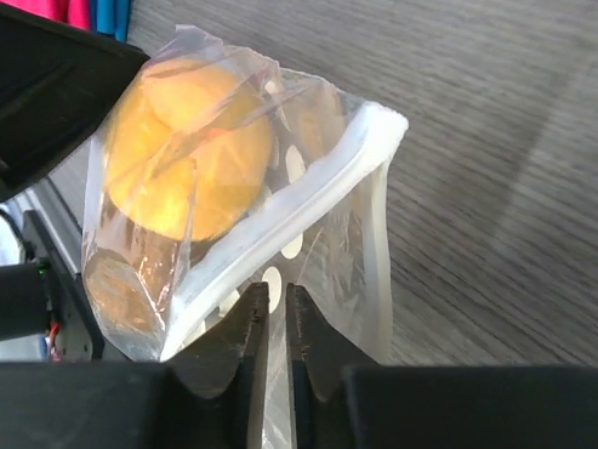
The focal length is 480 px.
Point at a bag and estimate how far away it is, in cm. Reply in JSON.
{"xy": [239, 169], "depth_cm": 13.0}
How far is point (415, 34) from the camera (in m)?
0.135
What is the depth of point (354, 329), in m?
0.152
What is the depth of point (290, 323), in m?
0.114
